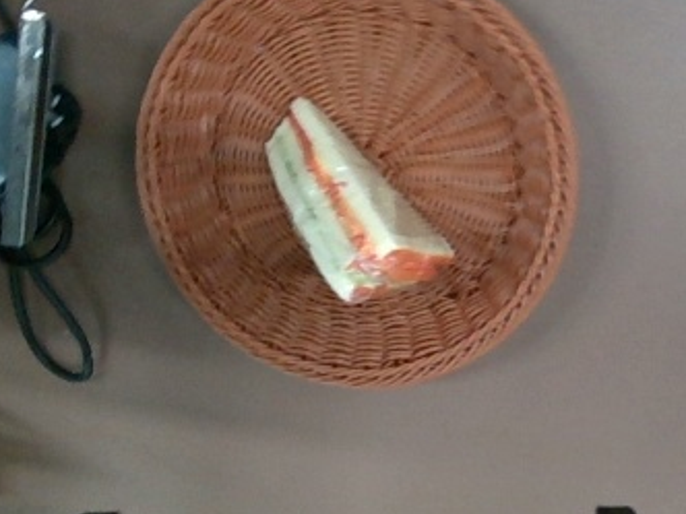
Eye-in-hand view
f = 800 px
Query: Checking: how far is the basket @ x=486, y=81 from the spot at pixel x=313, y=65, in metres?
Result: 0.120 m
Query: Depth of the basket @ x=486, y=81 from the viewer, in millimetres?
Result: 533 mm
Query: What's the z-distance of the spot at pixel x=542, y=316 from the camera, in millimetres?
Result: 585 mm
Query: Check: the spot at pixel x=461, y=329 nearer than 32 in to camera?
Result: Yes
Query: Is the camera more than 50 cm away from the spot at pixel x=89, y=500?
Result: Yes
